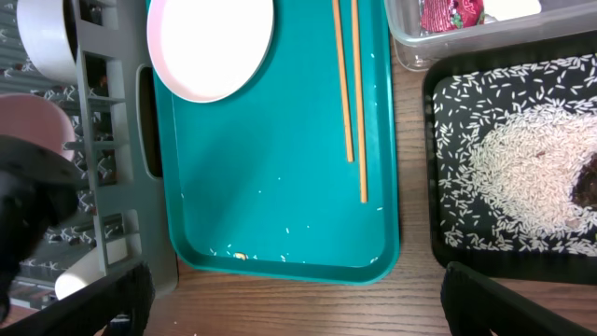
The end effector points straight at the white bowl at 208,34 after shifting 11.2 centimetres to the left and 6.6 centimetres up.
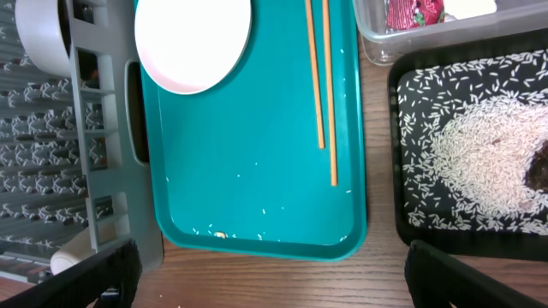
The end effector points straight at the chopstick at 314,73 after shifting 4.7 centimetres to the right and 2.2 centimetres up.
